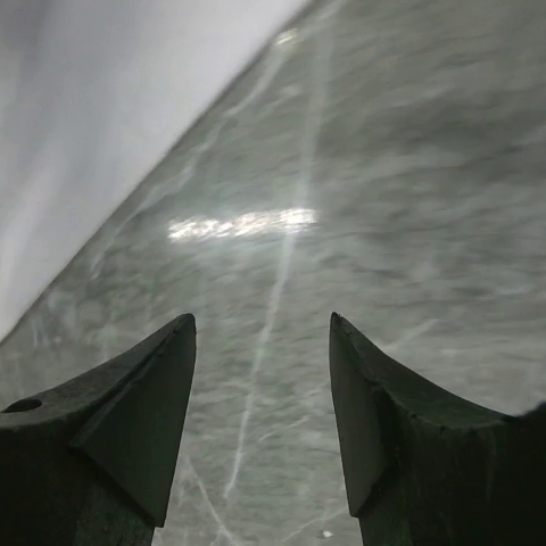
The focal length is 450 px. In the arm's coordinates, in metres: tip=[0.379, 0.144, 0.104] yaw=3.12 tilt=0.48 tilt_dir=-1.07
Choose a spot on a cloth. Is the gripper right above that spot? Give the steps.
Cloth: at (81, 90)
Where the gripper would land: (312, 230)
Offset right in the image ≈ -0.117 m
Offset up in the image ≈ 0.064 m
Image right, in the arm's axes = (cos(yaw), sin(yaw)) = (cos(3.12), sin(3.12)) = (-1.000, 0.022)
Image up, in the arm's axes = (-sin(yaw), cos(yaw)) = (-0.022, -1.000)
Move = offset right × image right + offset up × image up = -0.117 × (-1.000, 0.022) + 0.064 × (-0.022, -1.000) = (0.116, -0.067) m
New position = tip + move = (0.379, 0.144) + (0.116, -0.067) = (0.495, 0.077) m
Length of the move = √(0.116² + (-0.067)²) = 0.134 m
Lined up (within 0.02 m)? 0.134 ≥ 0.02, so no
